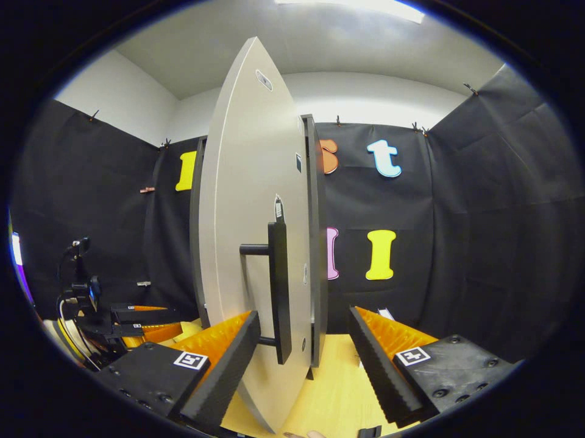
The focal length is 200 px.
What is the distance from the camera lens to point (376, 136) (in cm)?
102.4

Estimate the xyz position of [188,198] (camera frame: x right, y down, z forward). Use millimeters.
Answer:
(-629, -143, 1059)

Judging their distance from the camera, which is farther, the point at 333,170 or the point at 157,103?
the point at 157,103

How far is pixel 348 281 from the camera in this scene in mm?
951

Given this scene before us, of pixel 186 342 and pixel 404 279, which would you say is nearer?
pixel 186 342

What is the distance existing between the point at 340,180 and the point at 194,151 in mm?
1012

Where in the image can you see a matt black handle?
[279,286]

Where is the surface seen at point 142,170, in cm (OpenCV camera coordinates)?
(-109.0, -41.2, 107.3)

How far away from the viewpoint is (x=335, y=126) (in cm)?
107.5

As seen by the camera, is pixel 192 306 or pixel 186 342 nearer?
pixel 186 342

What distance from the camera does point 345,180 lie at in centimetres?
101.2

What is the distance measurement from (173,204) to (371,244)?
3.940 ft

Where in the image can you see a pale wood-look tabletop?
(333, 389)

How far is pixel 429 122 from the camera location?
1060mm

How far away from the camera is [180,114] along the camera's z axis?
1466mm

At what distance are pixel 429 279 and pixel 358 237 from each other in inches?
20.71

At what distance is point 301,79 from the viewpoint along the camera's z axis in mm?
1328

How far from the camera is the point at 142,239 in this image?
3.236ft

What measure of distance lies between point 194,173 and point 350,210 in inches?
30.01
